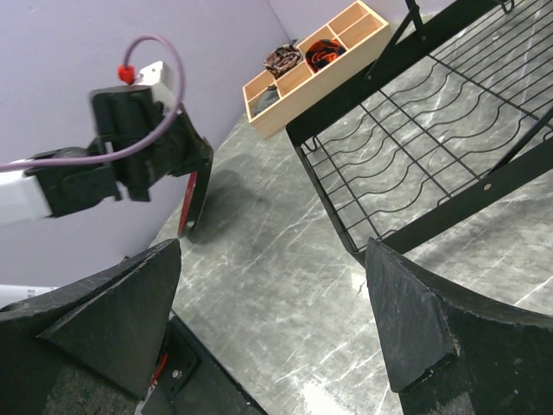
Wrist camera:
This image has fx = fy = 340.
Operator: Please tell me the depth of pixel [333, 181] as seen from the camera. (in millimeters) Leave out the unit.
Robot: 519
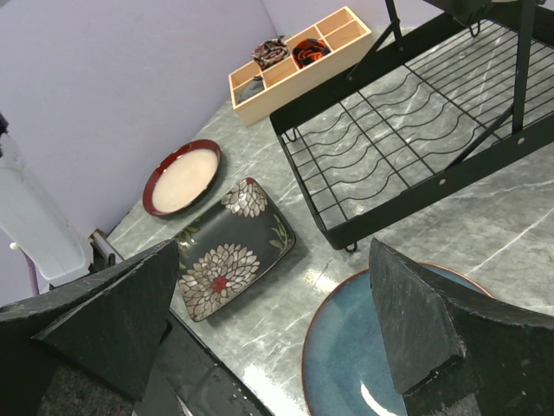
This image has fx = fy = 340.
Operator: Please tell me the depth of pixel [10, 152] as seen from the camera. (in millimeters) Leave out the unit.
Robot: 362
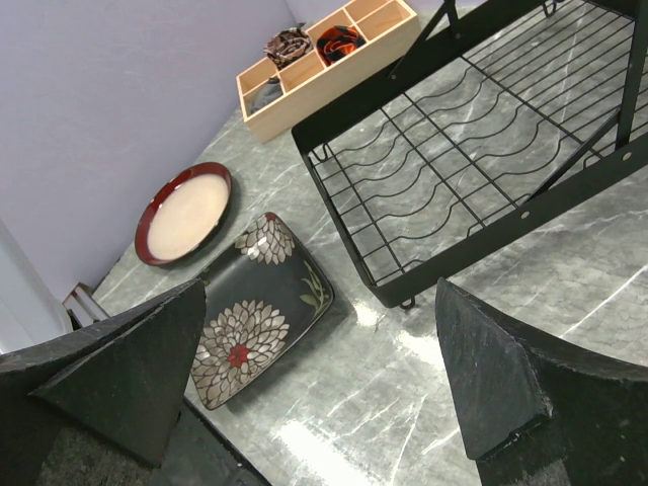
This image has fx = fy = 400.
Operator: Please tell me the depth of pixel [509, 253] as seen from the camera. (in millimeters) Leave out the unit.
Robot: 392
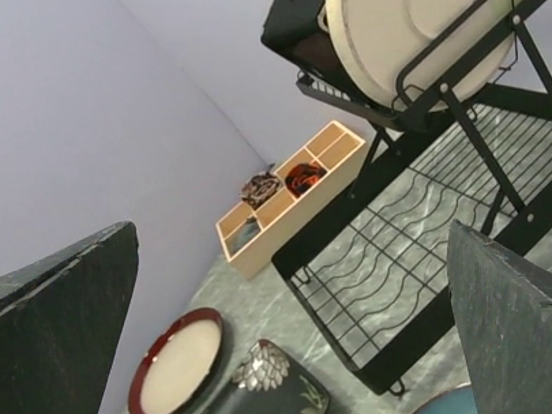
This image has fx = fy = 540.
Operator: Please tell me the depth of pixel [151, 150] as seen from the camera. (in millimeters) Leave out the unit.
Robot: 1072
